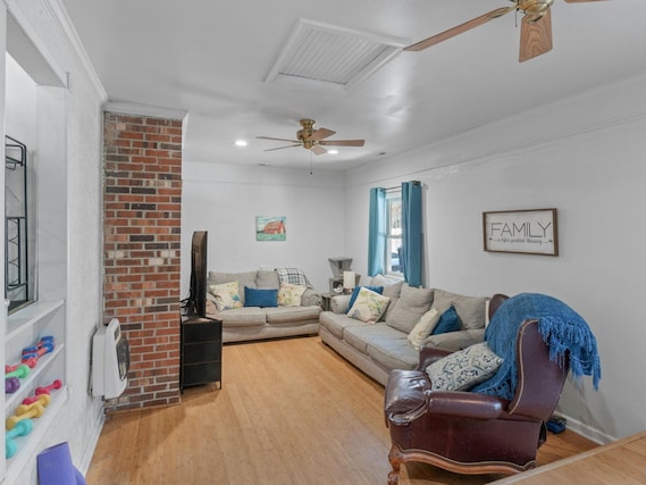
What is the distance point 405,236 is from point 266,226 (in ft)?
7.69

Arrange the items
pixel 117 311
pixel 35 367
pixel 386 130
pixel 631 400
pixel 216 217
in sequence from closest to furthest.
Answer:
pixel 35 367 → pixel 631 400 → pixel 117 311 → pixel 386 130 → pixel 216 217

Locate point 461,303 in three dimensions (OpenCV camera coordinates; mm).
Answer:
(1344, 594, 3736)

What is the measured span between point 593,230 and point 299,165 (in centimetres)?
407

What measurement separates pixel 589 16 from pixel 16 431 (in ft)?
9.98

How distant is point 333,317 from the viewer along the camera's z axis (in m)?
4.80

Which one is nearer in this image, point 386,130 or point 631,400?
point 631,400

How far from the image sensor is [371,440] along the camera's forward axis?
2745mm

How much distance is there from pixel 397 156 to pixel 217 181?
2.68 metres

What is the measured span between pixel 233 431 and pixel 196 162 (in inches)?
156

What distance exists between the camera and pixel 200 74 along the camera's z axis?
253cm

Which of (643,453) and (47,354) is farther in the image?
(643,453)

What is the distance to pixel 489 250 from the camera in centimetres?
373

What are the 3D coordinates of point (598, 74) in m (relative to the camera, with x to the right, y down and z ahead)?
(1.81, -1.10, 2.52)

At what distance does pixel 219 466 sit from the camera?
7.98 feet

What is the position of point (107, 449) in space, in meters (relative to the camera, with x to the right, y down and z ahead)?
(-1.46, 1.40, 2.61)

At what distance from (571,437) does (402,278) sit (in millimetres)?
2687

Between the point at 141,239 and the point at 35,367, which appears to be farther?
the point at 141,239

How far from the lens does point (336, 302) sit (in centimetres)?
509

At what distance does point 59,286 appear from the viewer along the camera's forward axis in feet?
6.38

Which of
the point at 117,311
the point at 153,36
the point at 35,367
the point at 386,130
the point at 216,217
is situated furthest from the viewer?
the point at 216,217

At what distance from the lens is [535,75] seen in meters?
2.55

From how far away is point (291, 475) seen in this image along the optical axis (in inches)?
91.9
